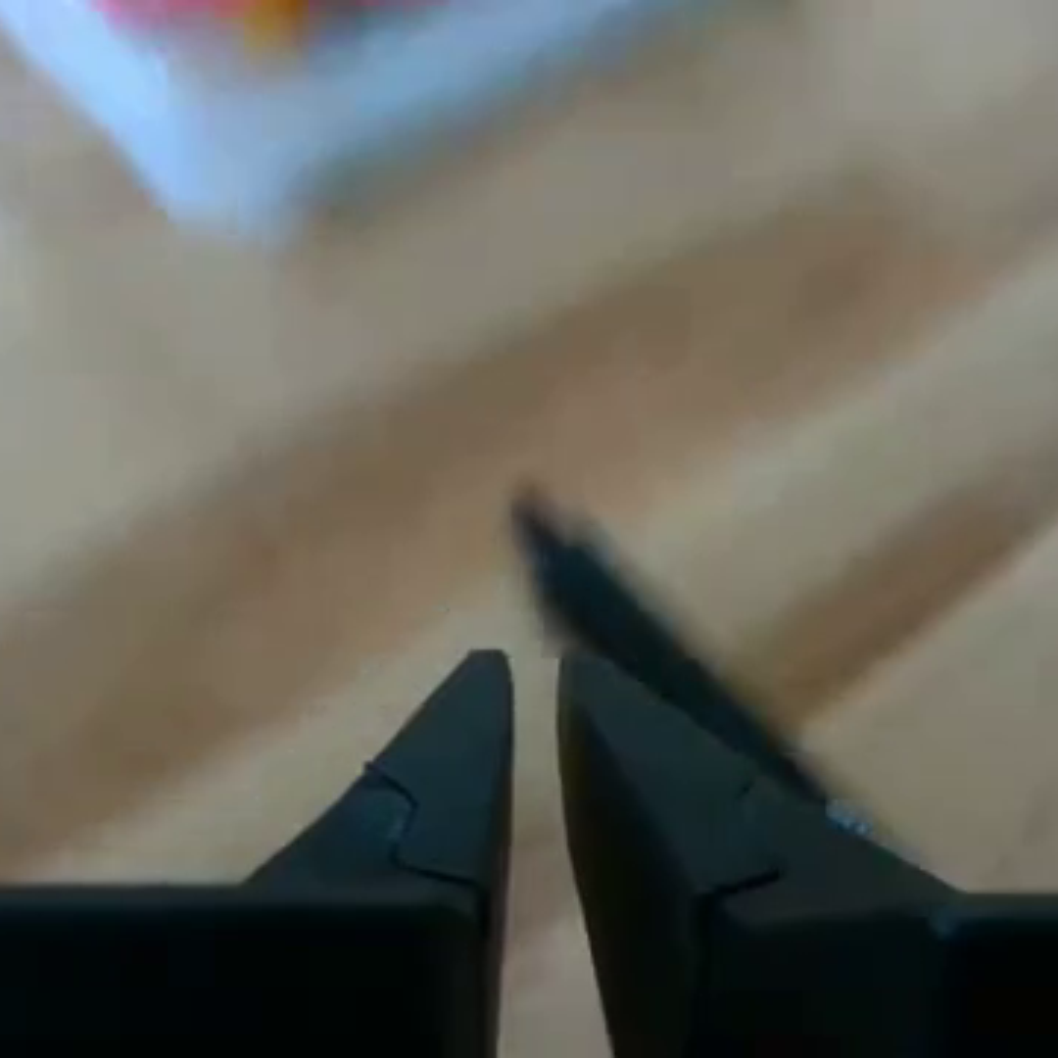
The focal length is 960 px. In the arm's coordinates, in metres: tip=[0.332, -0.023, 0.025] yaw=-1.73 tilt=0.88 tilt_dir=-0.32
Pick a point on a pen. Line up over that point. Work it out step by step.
Pen: pixel (642, 648)
Going straight down, the gripper lands at: (487, 779)
Error right in the image ≈ 0.022 m
Error up in the image ≈ 0.019 m
Image right, in the arm's axes = (cos(yaw), sin(yaw)) = (cos(-1.73), sin(-1.73)) = (-0.159, -0.987)
Image up, in the arm's axes = (-sin(yaw), cos(yaw)) = (0.987, -0.159)
Move = error right × image right + error up × image up = 0.022 × (-0.159, -0.987) + 0.019 × (0.987, -0.159) = (0.015, -0.025) m
Goal = tip + move = (0.332, -0.023) + (0.015, -0.025) = (0.347, -0.048) m
Length of the move = √(0.015² + (-0.025)²) = 0.029 m
Lined up to begin with (within 0.02 m)? 0.029 ≥ 0.02, so no
